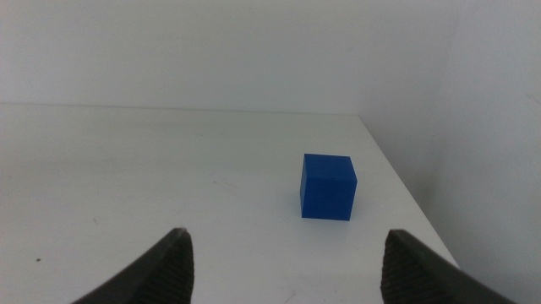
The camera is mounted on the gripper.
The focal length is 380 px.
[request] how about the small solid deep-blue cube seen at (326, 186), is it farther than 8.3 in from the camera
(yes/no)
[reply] Yes
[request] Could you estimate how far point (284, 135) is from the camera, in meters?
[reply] About 0.571 m
